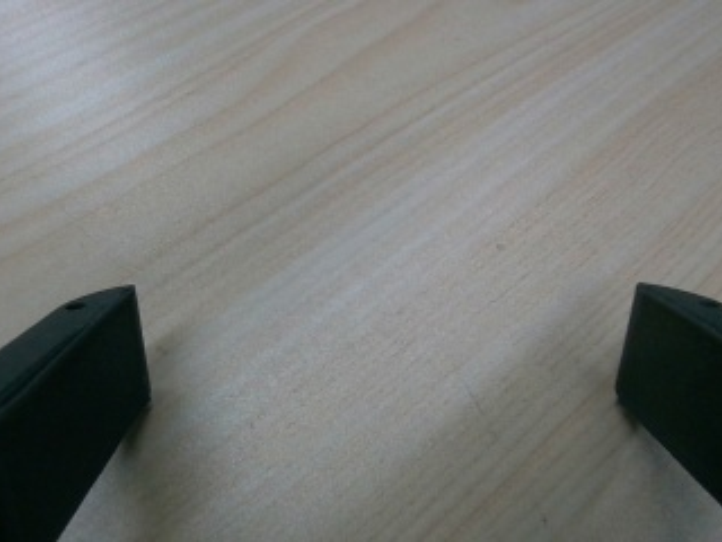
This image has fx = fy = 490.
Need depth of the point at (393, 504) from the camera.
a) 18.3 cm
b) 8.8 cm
b) 8.8 cm

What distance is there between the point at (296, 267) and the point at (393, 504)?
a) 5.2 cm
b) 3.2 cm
a) 5.2 cm

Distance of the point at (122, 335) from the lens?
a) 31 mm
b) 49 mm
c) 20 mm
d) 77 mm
d) 77 mm

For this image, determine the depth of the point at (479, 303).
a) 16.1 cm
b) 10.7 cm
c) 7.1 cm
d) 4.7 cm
b) 10.7 cm

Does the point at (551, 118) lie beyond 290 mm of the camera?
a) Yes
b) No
b) No

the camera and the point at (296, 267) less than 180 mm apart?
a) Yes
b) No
a) Yes

